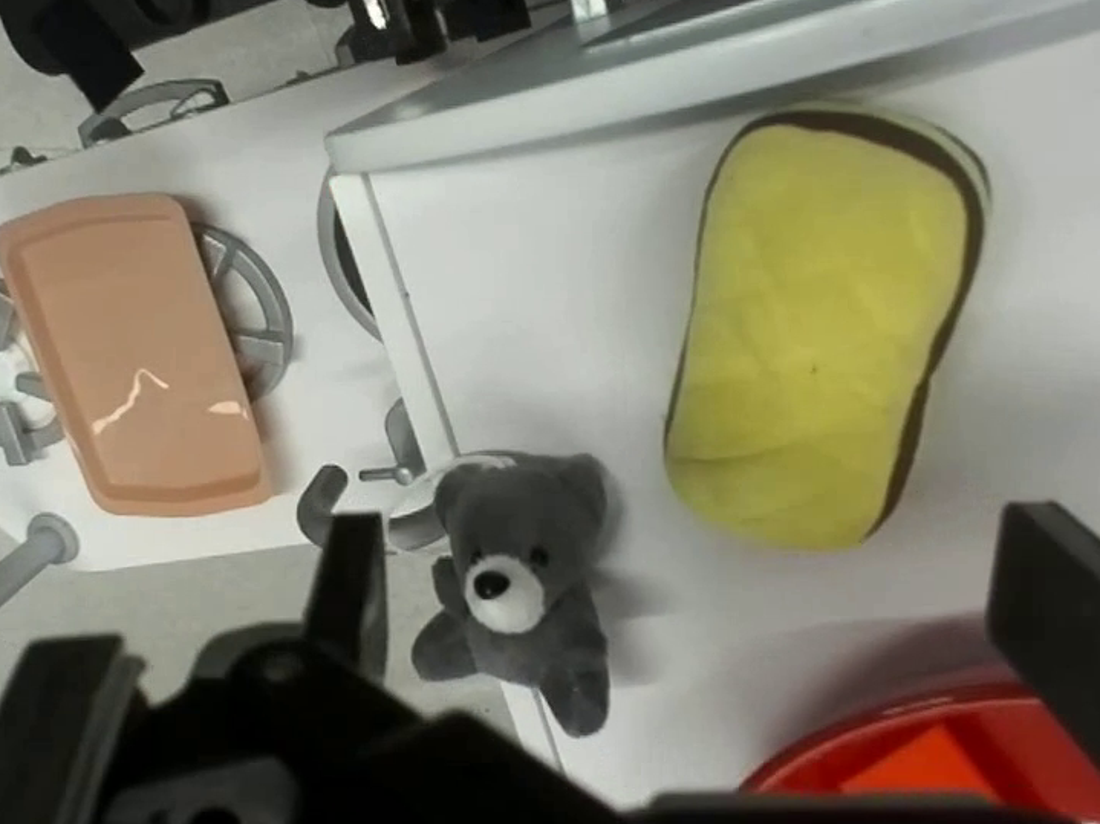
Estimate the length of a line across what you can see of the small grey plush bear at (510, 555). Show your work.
Physical span ≈ 5.7 cm
Edge pixels: (510, 453), (510, 682)
Span in the image = 682 - 453 = 229 px
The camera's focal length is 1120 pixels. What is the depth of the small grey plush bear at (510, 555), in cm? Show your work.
Distance from the camera = focal length * physical span / span in the image = 1120 * 5.7 / 229 = 27.9 cm
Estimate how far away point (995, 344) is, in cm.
24.2
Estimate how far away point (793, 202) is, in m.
0.198
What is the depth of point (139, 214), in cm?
68.5
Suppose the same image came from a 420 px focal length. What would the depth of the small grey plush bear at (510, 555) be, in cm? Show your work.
Distance from the camera = focal length * physical span / span in the image = 420 * 5.7 / 229 = 10.5 cm
